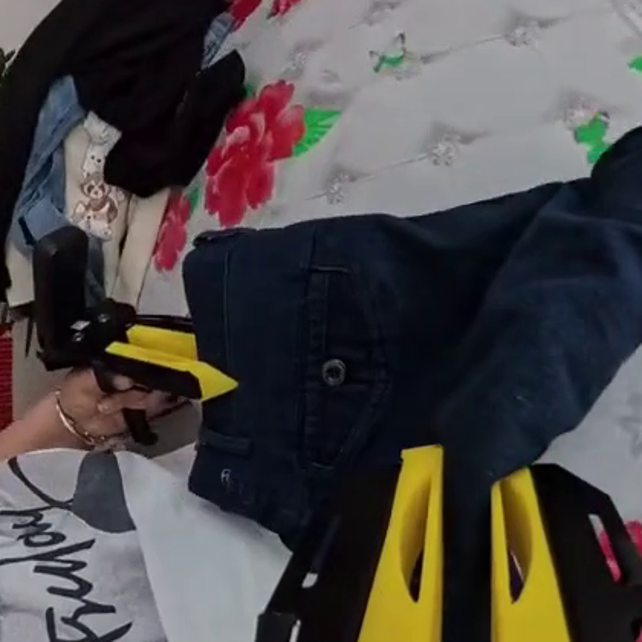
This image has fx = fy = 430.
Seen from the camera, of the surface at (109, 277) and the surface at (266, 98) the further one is the surface at (109, 277).
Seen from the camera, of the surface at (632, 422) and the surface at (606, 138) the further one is the surface at (606, 138).
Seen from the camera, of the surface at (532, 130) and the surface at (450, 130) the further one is the surface at (450, 130).
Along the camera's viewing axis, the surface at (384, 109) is 46.5 cm out.
